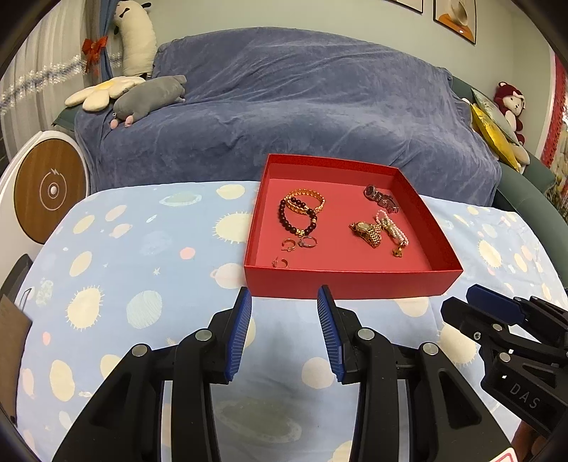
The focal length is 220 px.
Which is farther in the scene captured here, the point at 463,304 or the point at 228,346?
the point at 463,304

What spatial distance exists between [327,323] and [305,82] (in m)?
1.177

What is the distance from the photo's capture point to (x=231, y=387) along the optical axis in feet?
0.496

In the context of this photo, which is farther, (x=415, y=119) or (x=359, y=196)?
(x=415, y=119)

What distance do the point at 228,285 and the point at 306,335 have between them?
9.7 centimetres

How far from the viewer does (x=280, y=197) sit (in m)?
0.344

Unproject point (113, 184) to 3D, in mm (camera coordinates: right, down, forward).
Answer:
(-816, -260, 786)

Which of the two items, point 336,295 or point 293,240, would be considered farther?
point 293,240

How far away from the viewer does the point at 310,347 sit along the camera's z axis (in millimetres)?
183

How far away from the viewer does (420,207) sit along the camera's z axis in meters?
0.287

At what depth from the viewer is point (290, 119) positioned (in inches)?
28.66

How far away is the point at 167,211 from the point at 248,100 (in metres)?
0.891

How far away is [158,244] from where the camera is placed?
0.260 m

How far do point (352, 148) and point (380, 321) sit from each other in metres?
0.706

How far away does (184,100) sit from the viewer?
0.961m

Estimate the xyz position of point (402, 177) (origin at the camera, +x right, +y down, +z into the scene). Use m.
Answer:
(0.207, -0.109, 0.341)

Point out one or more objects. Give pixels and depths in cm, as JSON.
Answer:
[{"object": "silver watch", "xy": [382, 199], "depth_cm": 34.1}, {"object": "gold watch", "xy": [366, 229], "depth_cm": 27.9}, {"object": "blue throw", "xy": [302, 107], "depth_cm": 82.0}, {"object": "shallow red tray", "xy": [341, 283], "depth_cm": 19.8}]

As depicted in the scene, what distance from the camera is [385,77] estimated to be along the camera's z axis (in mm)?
929
